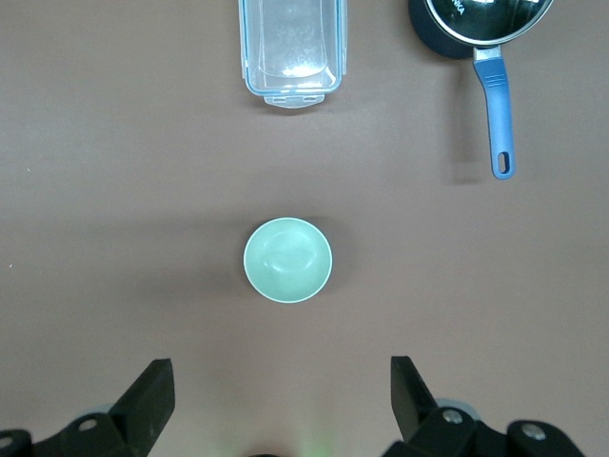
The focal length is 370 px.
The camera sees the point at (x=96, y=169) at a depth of 58.4 cm.
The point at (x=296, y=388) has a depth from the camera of 65.1 cm.
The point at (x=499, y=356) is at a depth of 63.7 cm.
